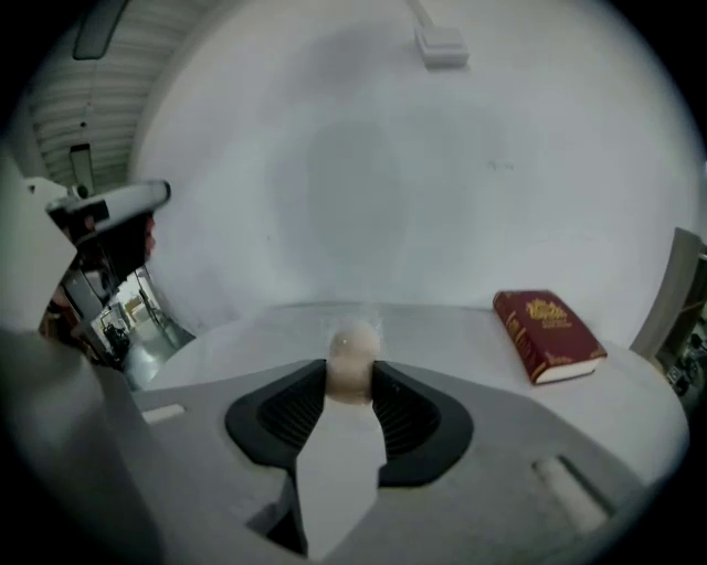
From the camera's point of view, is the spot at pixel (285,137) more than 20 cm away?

Yes.

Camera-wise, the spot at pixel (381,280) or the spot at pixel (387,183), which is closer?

The spot at pixel (387,183).

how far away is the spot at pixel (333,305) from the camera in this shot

46.8 cm.

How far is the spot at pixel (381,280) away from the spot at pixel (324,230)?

18.5 cm.

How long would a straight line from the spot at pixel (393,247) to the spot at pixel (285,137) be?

37.0 cm.

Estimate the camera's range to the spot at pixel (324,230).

38.9 cm.

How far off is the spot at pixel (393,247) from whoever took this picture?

35.4 cm.

